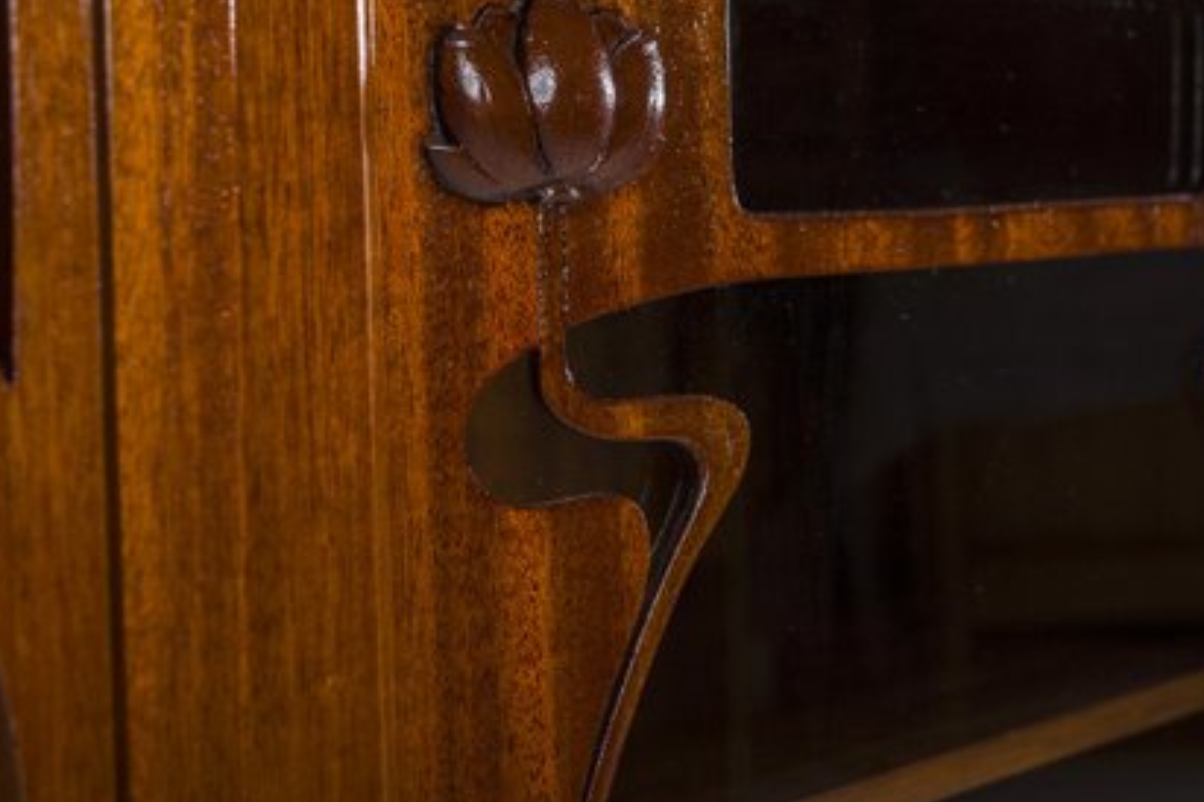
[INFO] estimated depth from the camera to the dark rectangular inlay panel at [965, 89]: 30.0 in
